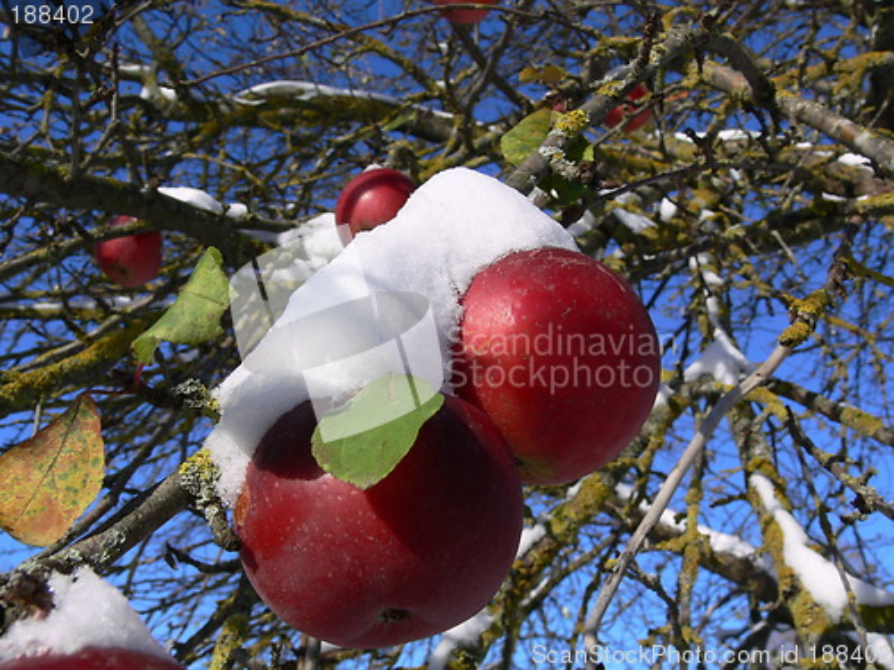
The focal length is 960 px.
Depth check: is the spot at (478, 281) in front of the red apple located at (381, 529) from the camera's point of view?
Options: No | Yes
No
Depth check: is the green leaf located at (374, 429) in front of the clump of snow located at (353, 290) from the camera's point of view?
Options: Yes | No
Yes
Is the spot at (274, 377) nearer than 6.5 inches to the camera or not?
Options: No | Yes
No
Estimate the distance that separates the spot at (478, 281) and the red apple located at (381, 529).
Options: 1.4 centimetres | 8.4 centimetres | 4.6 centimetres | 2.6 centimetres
8.4 centimetres
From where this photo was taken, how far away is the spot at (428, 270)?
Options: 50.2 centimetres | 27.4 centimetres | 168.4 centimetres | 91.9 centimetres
27.4 centimetres
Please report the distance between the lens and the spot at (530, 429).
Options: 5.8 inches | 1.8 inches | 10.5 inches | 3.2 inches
10.5 inches
